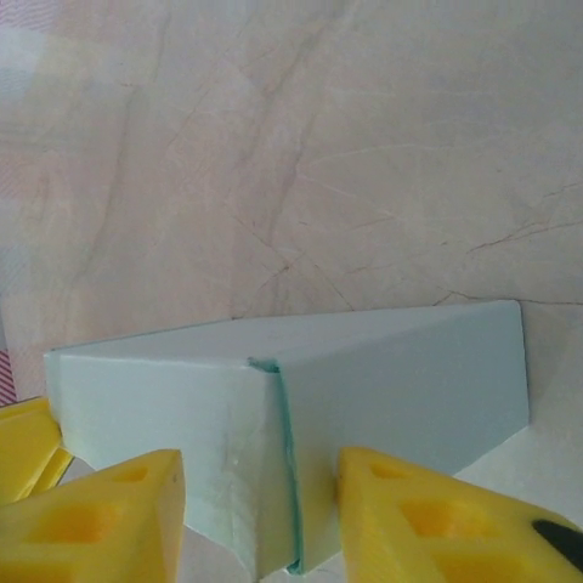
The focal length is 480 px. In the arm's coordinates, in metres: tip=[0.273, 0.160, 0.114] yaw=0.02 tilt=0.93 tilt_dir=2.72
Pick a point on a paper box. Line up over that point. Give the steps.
Paper box: pixel (259, 400)
Spot straight below the gripper: (257, 473)
Error right in the picture ≈ 0.004 m
Error up in the picture ≈ 0.016 m
Picture right, in the arm's axes = (cos(yaw), sin(yaw)) = (cos(0.02), sin(0.02)) = (1.000, 0.020)
Picture up, in the arm's axes = (-sin(yaw), cos(yaw)) = (-0.020, 1.000)
Move = error right · picture right + error up · picture up = 0.004 · (1.000, 0.020) + 0.016 · (-0.020, 1.000) = (0.004, 0.016) m
New position = tip + move = (0.273, 0.160) + (0.004, 0.016) = (0.277, 0.176) m
Length of the move = √(0.004² + 0.016²) = 0.016 m
Lined up already (within 0.02 m)? 0.016 < 0.02, so yes
